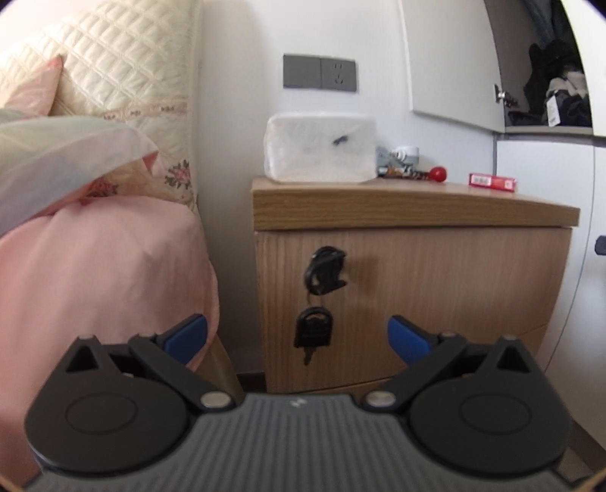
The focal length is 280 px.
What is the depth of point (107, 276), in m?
0.16
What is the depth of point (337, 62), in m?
0.55
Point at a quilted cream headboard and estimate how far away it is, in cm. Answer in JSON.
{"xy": [129, 76], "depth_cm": 36.4}
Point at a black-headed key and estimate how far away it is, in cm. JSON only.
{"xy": [313, 333], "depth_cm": 18.0}
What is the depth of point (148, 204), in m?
0.34
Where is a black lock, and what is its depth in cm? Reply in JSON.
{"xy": [327, 270], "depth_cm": 17.2}
